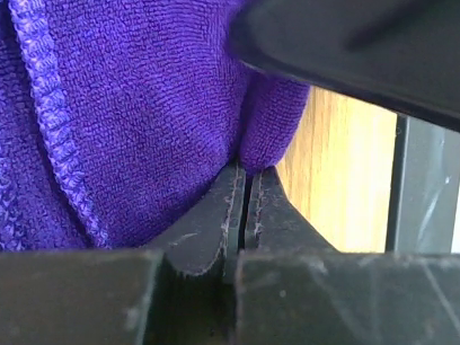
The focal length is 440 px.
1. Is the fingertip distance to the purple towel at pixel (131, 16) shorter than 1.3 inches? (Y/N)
N.
